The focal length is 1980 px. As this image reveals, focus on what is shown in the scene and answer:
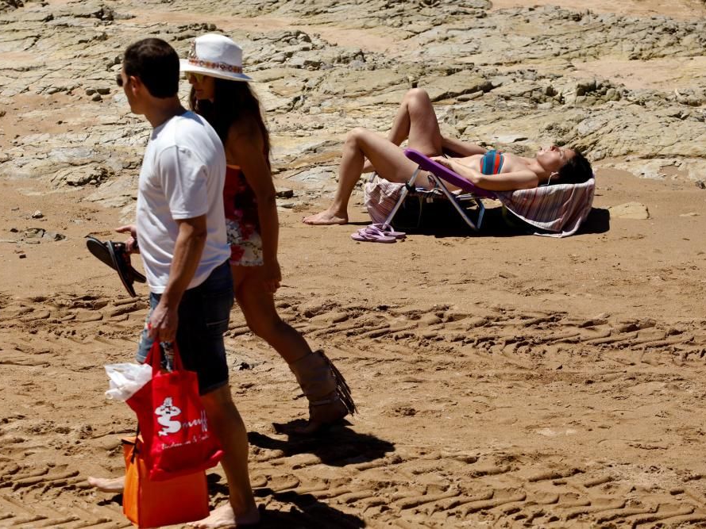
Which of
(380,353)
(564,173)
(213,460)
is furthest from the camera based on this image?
(564,173)

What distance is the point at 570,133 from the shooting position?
22800mm

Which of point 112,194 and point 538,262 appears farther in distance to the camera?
point 112,194

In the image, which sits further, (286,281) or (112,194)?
(112,194)

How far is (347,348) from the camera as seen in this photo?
11.5 metres

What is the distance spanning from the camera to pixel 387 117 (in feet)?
80.2

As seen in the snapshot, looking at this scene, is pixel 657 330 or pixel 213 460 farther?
pixel 657 330

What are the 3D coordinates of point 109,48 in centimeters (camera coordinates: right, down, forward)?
(-393, -349, 3209)

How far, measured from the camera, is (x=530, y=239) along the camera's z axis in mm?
16315

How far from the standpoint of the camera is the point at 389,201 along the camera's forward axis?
16375 millimetres

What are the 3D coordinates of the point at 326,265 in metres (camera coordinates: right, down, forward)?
(-0.19, 0.01, 14.42)

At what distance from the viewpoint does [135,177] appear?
65.0 ft

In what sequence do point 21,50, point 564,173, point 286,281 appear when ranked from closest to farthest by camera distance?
point 286,281, point 564,173, point 21,50

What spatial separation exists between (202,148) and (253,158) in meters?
1.58

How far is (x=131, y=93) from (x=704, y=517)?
9.33ft

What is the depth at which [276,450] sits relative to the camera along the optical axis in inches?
341

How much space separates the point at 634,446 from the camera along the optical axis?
8.88m

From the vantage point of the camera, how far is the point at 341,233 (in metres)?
16.4

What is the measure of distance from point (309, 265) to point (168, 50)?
8043 mm

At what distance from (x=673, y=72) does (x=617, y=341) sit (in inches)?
756

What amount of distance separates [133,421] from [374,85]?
58.0 ft

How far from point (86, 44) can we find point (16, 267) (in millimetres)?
19082

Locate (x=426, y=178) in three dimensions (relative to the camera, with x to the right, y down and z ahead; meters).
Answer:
(0.62, -0.72, 16.59)
